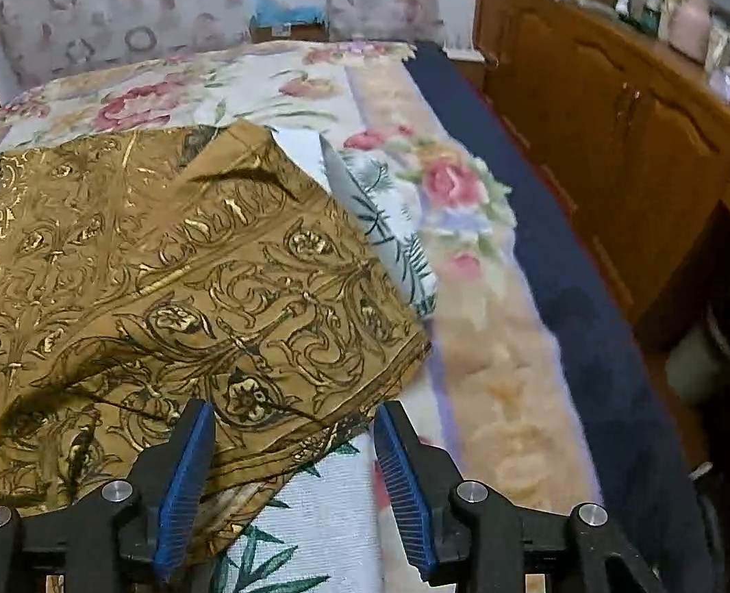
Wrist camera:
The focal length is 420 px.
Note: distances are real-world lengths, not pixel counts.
From the spot at pixel (400, 51) to the spot at pixel (528, 329) it is 98.9 cm.
Relative to the spot at pixel (611, 491), the spot at pixel (400, 51) is further back by 73.6 cm.
In this image, the depth of the spot at pixel (528, 329) is roughly 49.6 cm.
The estimated depth of the spot at pixel (96, 2) from the camera is 126.6 cm.
Ranking the spot at pixel (639, 401) and the spot at pixel (563, 47) by depth, the farther comes out as the spot at pixel (563, 47).
The depth of the spot at pixel (564, 281) is 55.2 cm.
